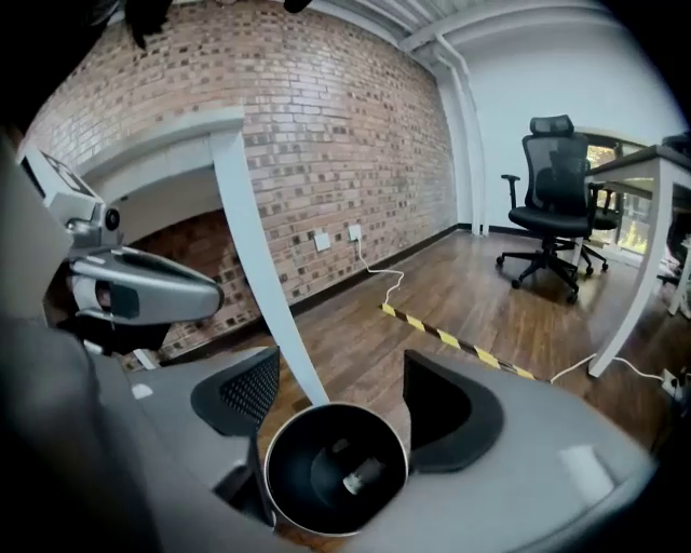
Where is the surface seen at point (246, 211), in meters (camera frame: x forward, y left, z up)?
(0.218, 0.144, 0.088)

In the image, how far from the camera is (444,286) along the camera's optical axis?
887 millimetres

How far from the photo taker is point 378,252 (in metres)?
1.18

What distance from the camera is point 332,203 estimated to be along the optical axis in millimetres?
894

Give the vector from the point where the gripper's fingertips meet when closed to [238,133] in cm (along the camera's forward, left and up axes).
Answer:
(7.1, 15.1, 26.0)

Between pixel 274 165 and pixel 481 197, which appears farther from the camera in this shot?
pixel 481 197

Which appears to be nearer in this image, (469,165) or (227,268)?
(227,268)

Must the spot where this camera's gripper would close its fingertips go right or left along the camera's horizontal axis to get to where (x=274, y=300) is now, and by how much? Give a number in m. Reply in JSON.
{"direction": "left", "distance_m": 0.112}

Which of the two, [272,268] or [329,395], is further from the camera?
[329,395]

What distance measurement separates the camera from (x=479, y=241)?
141.8cm

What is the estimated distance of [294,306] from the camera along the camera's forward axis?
0.89 m

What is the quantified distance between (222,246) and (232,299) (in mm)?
259

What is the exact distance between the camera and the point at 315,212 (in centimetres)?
85.3

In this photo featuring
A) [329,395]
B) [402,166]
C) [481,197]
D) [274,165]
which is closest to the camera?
[329,395]

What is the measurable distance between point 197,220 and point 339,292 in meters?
0.86

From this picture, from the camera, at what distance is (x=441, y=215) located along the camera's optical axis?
1.64 metres

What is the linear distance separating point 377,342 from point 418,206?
1271 mm

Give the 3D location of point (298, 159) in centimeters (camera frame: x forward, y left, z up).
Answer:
(72.8, 22.4, 56.6)

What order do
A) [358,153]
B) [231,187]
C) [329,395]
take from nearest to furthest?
[231,187], [329,395], [358,153]

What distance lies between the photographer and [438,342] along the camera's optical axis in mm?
561

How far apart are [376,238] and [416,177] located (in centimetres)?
73.4

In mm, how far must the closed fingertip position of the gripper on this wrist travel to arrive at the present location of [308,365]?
301

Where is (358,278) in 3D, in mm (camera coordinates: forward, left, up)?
(1117, -115, -57)

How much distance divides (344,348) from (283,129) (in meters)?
1.08

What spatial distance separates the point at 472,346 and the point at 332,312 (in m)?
0.69

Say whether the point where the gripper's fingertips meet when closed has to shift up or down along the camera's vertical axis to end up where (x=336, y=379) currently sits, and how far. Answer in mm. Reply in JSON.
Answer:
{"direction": "down", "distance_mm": 339}

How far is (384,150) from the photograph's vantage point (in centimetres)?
101.5
